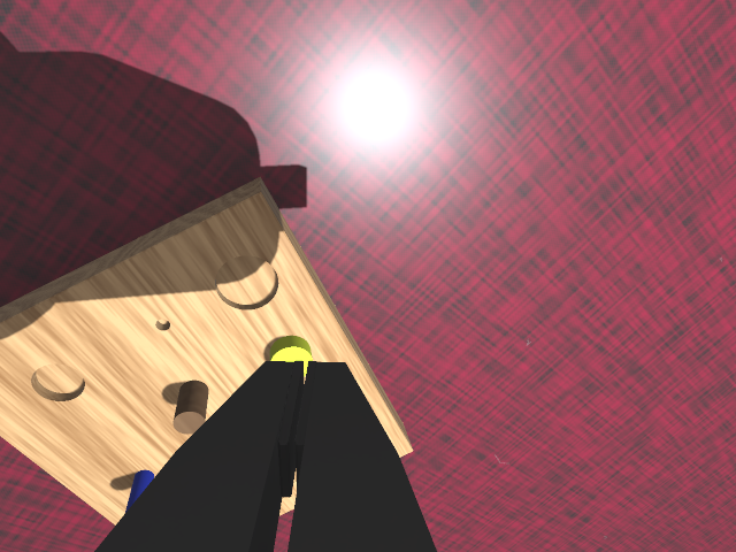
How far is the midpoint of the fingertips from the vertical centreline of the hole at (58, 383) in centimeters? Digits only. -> 9.1
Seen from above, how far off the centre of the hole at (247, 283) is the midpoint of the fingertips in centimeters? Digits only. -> 1.7
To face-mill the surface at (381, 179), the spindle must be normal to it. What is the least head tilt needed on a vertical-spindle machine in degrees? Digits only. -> 0
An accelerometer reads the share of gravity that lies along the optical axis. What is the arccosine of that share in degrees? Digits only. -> 30
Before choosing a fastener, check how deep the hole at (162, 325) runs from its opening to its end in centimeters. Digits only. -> 0.4
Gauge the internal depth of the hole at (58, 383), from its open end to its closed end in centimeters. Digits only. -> 0.4
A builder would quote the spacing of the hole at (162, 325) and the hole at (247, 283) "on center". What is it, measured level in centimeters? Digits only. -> 3.2
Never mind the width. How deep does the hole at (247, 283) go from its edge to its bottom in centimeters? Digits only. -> 0.4
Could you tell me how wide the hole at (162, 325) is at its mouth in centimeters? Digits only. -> 0.5
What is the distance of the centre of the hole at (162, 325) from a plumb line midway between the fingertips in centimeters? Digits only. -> 4.9
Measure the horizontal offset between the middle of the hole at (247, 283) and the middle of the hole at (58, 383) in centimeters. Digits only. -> 7.5
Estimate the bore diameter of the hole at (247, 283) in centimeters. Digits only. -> 2.1
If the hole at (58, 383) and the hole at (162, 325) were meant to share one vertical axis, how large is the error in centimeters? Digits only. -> 4.2
